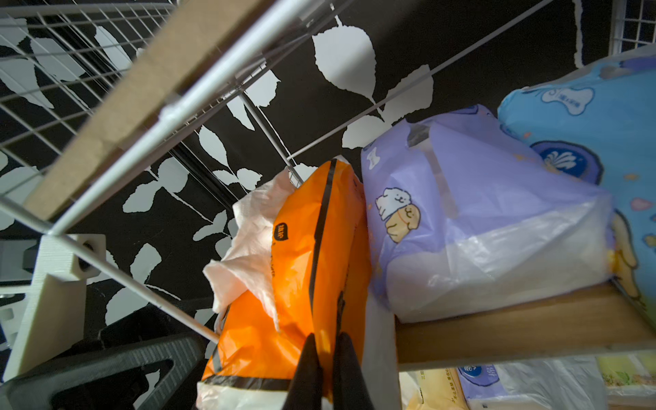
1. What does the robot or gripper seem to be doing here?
It seems to be reaching for or handling one of the soft packs on a shelf.
2. Please tell me the depth of the light blue pack seen at 586,121 as seen from the camera. Answer in a sentence.
The light blue pack seen at 586,121 sits about 10.9 centimeters away.
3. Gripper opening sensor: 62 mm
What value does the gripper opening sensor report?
The gripper opening sensor reports 62 mm.
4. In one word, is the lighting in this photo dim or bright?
Dim
5. Next, the distance between the orange pack seen at 312,248 and the light blue pack seen at 586,121. Tell me briefly.
roughly 14.2 centimeters
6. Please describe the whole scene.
Soft plastic packs in orange, lilac and light blue sit on a wooden shelf with a white wire frame. Dark gripper fingers reach up from the bottom edge in front of the orange pack. Behind the shelf is a black surface with a pattern of large white leaves, and more packs are partly visible below.
7. For this image, determine the depth of the orange pack seen at 312,248. Tell me briefly.
Roughly 10.3 centimeters.
